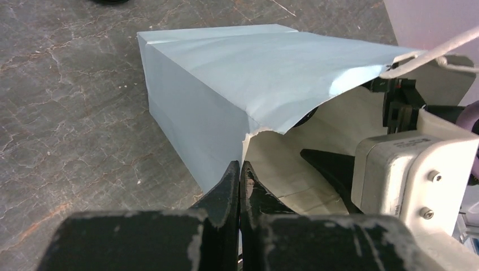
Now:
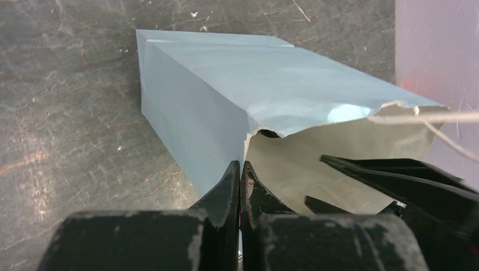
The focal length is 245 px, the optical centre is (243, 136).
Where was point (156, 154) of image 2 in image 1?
[176, 180]
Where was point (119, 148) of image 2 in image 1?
[139, 182]
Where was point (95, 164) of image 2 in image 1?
[118, 202]
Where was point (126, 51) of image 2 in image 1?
[125, 86]
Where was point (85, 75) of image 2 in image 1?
[91, 118]
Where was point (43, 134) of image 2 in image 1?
[63, 184]
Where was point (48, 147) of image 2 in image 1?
[70, 195]
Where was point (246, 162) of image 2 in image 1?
on the gripper
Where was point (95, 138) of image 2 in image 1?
[113, 176]
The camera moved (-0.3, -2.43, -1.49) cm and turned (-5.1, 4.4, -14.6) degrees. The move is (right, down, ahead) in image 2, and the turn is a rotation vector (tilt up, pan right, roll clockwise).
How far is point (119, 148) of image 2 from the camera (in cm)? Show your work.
Same point in image 1: (139, 182)
Lens distortion: small
With the camera's turn undone = (139, 182) rotated by (5.1, -4.4, 14.6) degrees = (111, 130)
Parallax in y = 130 - 148 = -18 px
Pixels from centre = 130 - 136 = -6 px
Depth = (focal length * move down - pixels from centre * move ahead) / parallax = (245 * (-2.43) - (-6) * (-1.49)) / (-18) = (-595.35 - 8.94) / (-18) = -604.29 / (-18) = 33.6 cm
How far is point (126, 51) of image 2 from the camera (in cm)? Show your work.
Same point in image 1: (125, 86)
Lens distortion: small
With the camera's turn undone = (125, 86) rotated by (5.1, -4.4, 14.6) degrees = (118, 28)
Parallax in y = 28 - 51 = -23 px
Pixels from centre = 28 - 136 = -108 px
Depth = (focal length * move down - pixels from centre * move ahead) / parallax = (245 * (-2.43) - (-108) * (-1.49)) / (-23) = (-595.35 - 160.92) / (-23) = -756.27 / (-23) = 32.9 cm
